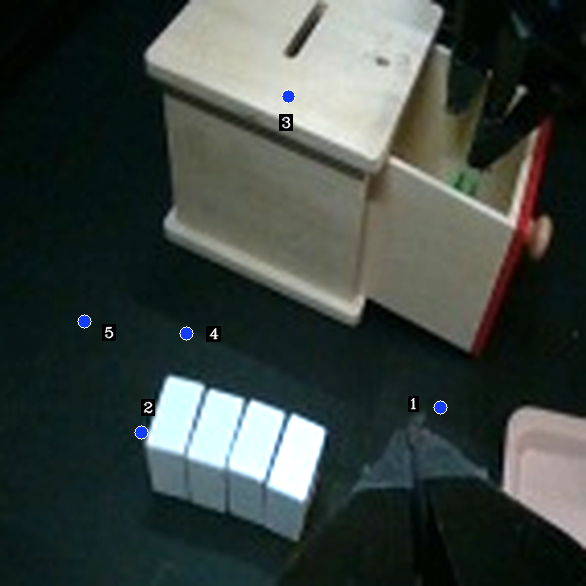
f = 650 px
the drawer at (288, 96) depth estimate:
0.381 meters
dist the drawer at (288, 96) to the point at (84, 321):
0.169 meters
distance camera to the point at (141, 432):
0.387 meters
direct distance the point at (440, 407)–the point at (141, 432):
0.184 meters
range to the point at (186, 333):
0.426 meters
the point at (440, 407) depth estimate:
0.405 meters
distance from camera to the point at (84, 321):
0.427 meters
